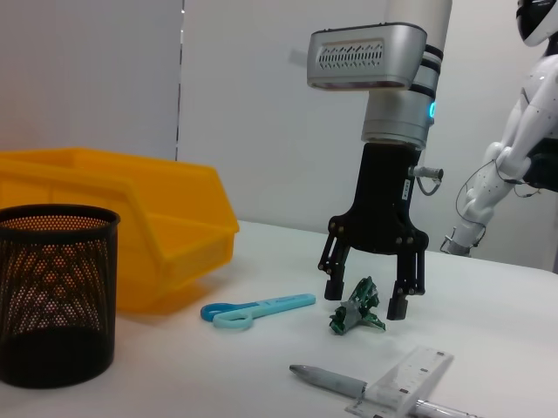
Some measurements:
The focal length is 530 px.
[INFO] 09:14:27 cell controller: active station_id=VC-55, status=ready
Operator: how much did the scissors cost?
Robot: Can't tell from the photo.
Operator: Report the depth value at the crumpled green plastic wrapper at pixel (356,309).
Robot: roughly 0.471 m
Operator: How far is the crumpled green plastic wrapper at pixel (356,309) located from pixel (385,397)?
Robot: roughly 0.132 m
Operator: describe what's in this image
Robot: A robot arm's black gripper is lowered over a crumpled green item on a white table, with blue scissors, a pen under a ruler, a black mesh cup and a yellow bin around it, and another robot arm at the right.
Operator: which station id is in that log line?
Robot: The station id is VC-55.
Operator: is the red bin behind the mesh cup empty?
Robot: The bin behind the mesh cup is yellow, not red, and its inside isn't fully visible.
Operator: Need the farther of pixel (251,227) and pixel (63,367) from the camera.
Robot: pixel (251,227)
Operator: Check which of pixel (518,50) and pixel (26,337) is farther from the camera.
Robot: pixel (518,50)
